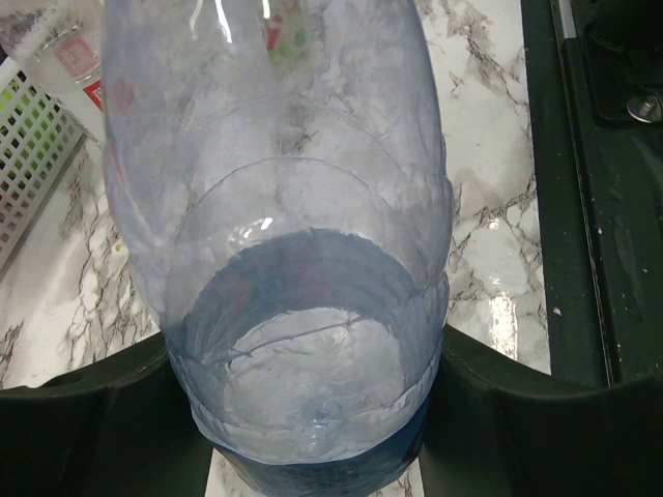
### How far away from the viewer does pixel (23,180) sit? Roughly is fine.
About 33 cm

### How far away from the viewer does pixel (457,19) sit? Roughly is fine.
About 40 cm

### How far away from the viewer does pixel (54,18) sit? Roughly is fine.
About 23 cm

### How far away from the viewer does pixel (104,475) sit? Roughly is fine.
About 7 cm

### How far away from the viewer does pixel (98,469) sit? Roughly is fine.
About 7 cm

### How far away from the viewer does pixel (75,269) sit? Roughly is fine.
About 33 cm

